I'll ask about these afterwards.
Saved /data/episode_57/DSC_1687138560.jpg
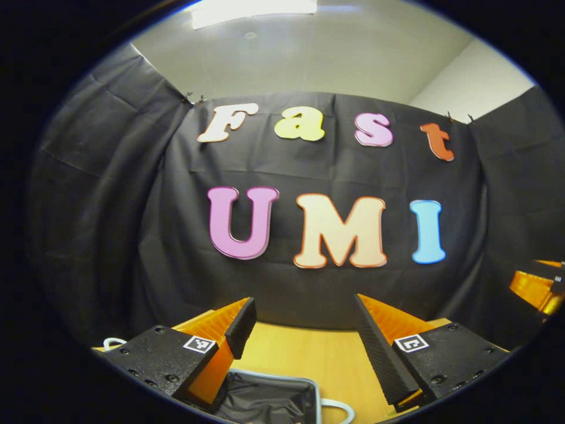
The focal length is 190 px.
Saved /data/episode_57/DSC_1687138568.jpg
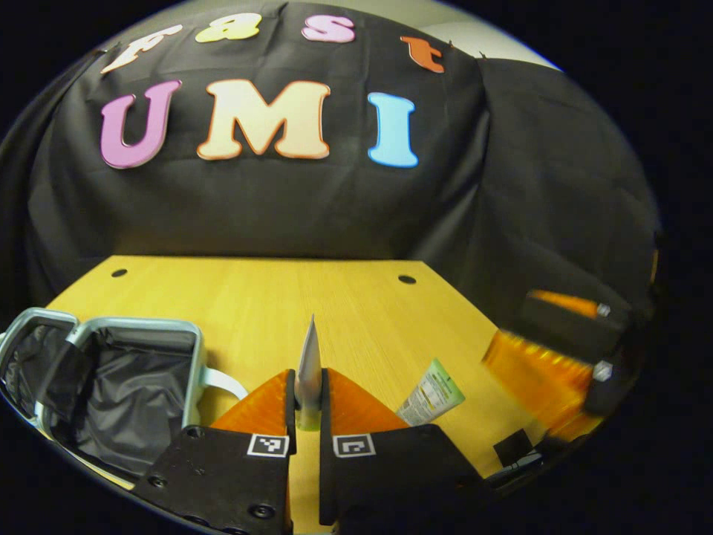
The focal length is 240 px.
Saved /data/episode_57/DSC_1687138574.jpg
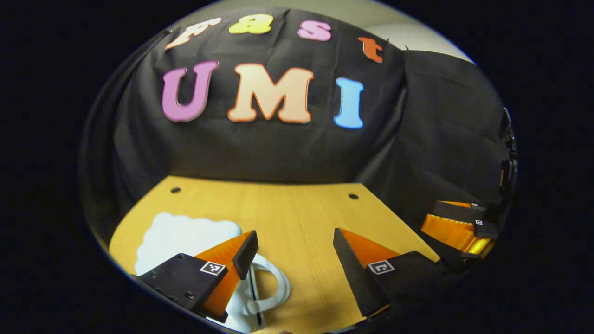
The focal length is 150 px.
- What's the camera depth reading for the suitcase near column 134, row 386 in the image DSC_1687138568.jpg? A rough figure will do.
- around 17cm
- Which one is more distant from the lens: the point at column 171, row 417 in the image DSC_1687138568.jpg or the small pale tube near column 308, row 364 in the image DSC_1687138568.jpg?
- the point at column 171, row 417 in the image DSC_1687138568.jpg
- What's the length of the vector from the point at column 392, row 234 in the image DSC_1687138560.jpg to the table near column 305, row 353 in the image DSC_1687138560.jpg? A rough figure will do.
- around 57cm
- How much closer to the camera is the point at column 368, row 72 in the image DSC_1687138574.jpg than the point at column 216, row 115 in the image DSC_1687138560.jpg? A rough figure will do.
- 34cm
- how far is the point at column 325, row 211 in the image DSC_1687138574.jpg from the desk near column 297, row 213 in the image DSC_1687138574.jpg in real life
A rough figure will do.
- around 11cm
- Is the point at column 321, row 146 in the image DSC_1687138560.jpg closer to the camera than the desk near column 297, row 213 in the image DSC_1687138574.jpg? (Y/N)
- N
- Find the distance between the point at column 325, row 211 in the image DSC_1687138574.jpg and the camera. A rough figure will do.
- around 54cm
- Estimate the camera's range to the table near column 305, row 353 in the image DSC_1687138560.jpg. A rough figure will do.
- around 42cm
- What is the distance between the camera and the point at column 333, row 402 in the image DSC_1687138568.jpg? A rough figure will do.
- around 10cm
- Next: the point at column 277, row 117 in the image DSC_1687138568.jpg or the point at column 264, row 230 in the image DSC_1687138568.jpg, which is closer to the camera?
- the point at column 277, row 117 in the image DSC_1687138568.jpg
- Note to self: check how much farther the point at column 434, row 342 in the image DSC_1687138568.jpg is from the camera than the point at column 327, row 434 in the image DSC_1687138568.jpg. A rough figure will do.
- around 36cm
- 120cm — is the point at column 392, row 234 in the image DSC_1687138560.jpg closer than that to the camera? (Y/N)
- Y
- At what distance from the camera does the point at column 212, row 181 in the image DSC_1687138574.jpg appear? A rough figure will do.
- around 64cm
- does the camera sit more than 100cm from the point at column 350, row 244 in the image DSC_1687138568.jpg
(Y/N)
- N
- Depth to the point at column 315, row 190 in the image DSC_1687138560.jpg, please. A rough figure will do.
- around 69cm
